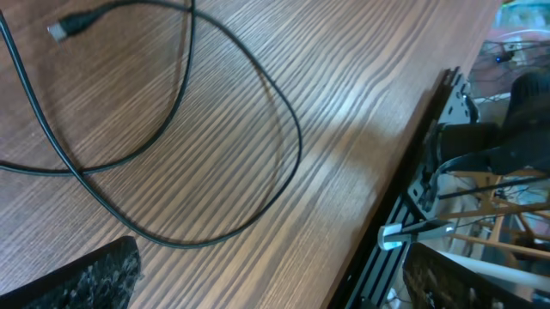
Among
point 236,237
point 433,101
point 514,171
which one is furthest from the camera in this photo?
point 433,101

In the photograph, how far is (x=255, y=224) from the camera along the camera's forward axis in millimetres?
245

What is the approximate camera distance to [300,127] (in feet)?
0.897

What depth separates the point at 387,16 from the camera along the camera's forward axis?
0.355 metres

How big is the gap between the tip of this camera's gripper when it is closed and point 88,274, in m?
0.053

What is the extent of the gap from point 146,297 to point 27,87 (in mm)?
154

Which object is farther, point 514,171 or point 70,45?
point 514,171

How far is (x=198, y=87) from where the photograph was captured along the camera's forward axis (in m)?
0.218

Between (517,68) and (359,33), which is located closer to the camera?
(359,33)

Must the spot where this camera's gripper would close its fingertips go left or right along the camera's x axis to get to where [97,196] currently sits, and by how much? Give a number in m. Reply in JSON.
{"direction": "left", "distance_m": 0.111}

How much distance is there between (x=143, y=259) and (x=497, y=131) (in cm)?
37.1

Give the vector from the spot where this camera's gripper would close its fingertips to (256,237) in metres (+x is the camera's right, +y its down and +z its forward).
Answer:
(-0.016, 0.039, 0.150)

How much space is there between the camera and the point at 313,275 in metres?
0.282

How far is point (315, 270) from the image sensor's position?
0.285 metres

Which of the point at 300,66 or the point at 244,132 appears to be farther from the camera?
the point at 300,66

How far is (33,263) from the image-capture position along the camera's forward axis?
16.2cm

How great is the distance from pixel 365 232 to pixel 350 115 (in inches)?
5.46

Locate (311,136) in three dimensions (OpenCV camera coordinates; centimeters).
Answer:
(3.6, -1.9, 28.2)

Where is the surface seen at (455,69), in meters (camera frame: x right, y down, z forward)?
(0.280, -0.134, 0.431)

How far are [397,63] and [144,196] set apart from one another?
0.341m

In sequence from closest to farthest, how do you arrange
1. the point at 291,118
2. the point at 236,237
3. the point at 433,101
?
the point at 236,237, the point at 291,118, the point at 433,101

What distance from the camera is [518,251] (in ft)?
6.151

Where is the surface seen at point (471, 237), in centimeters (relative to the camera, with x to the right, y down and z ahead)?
(153.2, 64.4, 215.9)

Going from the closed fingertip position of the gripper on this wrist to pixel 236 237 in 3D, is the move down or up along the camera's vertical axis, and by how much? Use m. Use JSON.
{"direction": "down", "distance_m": 0.036}

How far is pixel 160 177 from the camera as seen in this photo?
0.201m

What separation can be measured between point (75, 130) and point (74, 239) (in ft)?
0.223
